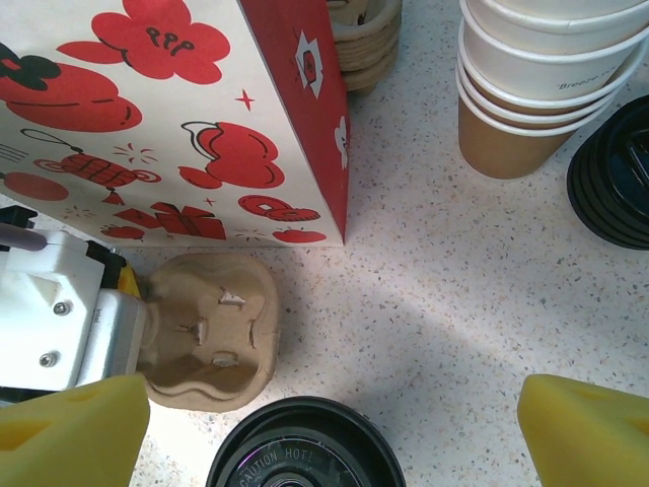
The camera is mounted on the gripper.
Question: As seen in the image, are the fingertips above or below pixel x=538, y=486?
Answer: In the image, the fingertips are above pixel x=538, y=486.

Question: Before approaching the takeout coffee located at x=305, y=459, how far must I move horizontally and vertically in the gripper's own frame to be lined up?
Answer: Go 10 mm to the left and 75 mm down.

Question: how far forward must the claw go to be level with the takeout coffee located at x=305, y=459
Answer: 37 mm in the pointing direction.

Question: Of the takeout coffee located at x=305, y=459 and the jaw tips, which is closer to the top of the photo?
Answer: The jaw tips are nearer the top of the photo than the takeout coffee located at x=305, y=459.

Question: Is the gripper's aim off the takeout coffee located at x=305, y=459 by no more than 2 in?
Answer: no

